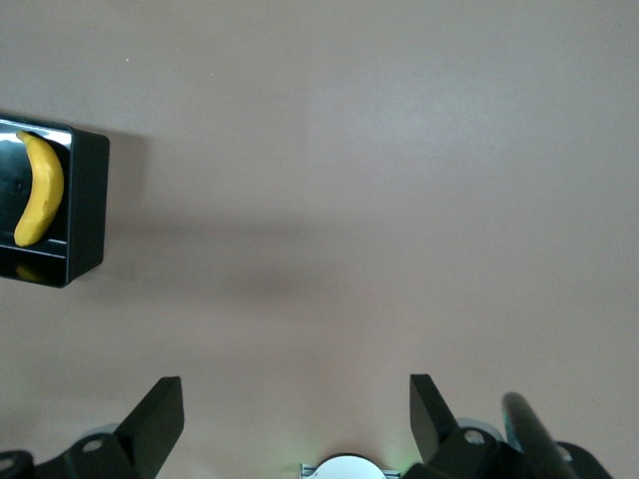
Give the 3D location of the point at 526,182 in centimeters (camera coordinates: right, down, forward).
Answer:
(31.4, -9.1, 58.9)

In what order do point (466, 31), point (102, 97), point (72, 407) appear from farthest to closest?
point (72, 407) → point (102, 97) → point (466, 31)

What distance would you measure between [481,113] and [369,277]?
305 millimetres

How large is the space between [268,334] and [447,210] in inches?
14.38

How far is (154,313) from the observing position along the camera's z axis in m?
0.679

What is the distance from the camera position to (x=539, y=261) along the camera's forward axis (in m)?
0.611

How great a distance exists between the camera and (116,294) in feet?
2.220

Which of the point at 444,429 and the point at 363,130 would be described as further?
the point at 363,130

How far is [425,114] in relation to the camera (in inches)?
22.87

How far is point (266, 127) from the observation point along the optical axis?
60.2 cm

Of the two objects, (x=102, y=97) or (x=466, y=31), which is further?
(x=102, y=97)

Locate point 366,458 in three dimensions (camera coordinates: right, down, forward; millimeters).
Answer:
(82, 398, 702)

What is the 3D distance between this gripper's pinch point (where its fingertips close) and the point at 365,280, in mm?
482

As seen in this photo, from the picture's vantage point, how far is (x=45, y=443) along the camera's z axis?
2.456 feet

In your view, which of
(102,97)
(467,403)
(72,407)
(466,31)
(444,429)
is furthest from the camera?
(72,407)

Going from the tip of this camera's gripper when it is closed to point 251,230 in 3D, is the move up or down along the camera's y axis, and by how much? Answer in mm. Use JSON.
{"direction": "up", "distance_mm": 78}

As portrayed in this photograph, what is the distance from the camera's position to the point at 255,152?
61.1cm

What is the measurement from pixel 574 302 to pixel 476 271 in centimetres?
16.7

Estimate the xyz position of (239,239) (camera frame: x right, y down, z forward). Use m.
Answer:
(-0.137, -0.002, 0.641)

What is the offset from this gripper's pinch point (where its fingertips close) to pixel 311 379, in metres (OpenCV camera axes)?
(-0.009, 0.185, 0.517)

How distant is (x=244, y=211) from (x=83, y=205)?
0.769 feet

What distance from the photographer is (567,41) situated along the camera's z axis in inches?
21.53

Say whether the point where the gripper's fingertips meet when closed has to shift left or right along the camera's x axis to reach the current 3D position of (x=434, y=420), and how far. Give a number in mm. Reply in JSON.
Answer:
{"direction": "right", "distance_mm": 45}

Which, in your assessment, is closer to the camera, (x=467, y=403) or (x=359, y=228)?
(x=359, y=228)

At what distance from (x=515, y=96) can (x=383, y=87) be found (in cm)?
19.4

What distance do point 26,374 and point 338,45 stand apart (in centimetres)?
81.0

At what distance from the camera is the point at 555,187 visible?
58.7 centimetres
